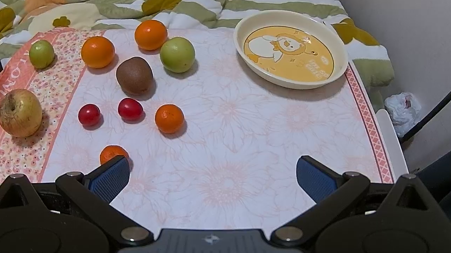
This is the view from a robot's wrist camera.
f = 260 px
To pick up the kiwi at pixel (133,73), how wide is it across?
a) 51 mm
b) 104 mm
a) 51 mm
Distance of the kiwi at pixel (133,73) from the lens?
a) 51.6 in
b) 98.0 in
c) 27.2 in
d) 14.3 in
d) 14.3 in
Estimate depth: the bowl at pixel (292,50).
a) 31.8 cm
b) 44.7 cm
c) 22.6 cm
b) 44.7 cm
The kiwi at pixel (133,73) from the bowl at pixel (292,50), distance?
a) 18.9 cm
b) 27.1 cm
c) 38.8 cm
b) 27.1 cm
